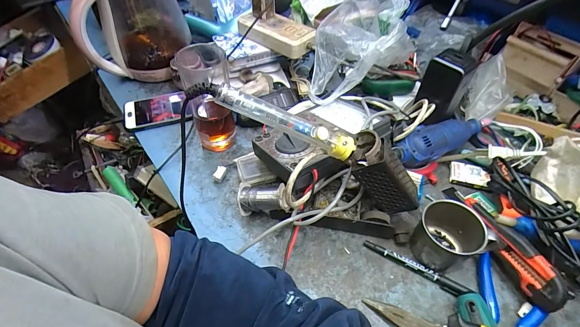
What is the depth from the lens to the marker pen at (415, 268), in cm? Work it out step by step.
Edges: (365, 241), (465, 294)
Real size parallel to the image plane ≈ 13.6 cm
Size in the image = sqrt((465 - 365)^2 + (294 - 241)^2) = 113 px
Focal length ≈ 310 px
Depth = focal length * real size / size in the image = 310 * 13.6 / 113 = 37.3 cm
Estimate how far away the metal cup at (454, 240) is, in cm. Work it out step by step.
Edges: (411, 250), (480, 217)
Real size parallel to the image plane ≈ 9.3 cm
Size in the image = sqrt((480 - 411)^2 + (250 - 217)^2) = 76 px
Depth = focal length * real size / size in the image = 310 * 9.3 / 76 = 37.9 cm
